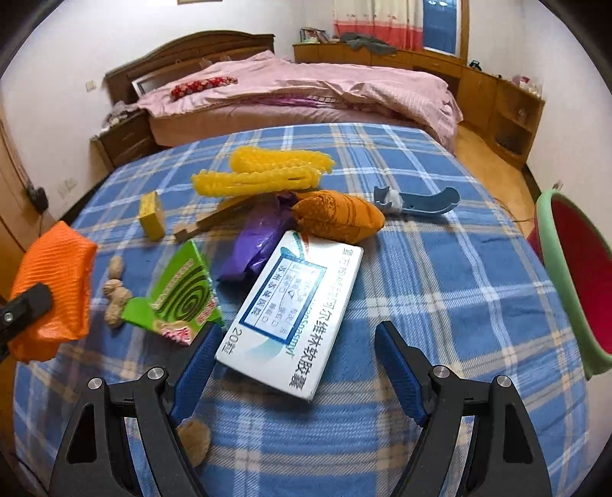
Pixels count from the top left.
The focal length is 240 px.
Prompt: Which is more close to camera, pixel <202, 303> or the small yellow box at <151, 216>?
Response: pixel <202, 303>

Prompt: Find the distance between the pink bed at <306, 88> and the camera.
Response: about 72 cm

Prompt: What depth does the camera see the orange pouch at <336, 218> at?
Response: about 13 cm

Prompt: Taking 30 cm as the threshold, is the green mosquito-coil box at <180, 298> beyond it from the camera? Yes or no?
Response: no

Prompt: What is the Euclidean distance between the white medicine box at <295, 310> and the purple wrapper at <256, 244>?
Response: about 5 cm

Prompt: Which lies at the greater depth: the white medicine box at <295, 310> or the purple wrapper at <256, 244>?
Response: the purple wrapper

